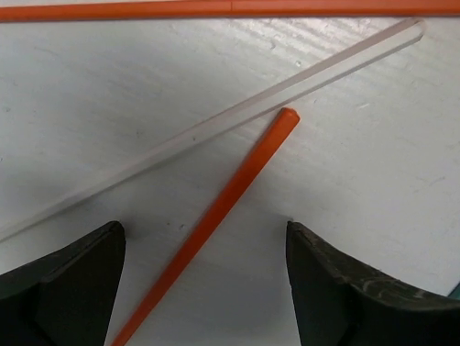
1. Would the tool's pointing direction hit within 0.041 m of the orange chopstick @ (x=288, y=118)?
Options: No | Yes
No
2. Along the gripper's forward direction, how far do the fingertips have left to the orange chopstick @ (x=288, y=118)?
2.1 cm.
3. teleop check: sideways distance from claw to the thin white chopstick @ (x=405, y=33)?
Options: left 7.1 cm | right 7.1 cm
right 7.1 cm
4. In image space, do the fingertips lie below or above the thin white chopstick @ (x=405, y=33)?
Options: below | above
below
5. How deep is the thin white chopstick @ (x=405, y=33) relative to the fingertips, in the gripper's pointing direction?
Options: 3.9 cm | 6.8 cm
3.9 cm
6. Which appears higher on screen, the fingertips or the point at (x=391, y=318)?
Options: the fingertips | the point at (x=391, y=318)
the fingertips
